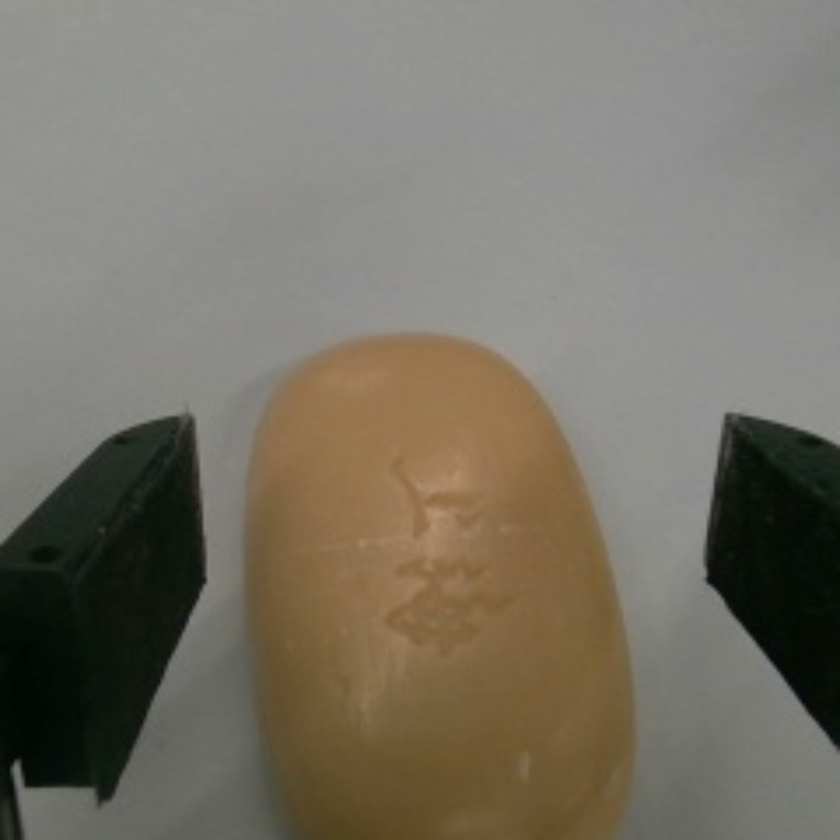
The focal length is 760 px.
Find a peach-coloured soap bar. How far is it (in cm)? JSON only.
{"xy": [442, 677], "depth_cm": 10.4}
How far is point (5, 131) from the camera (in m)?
0.185
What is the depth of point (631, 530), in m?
0.142
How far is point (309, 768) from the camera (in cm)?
10.2
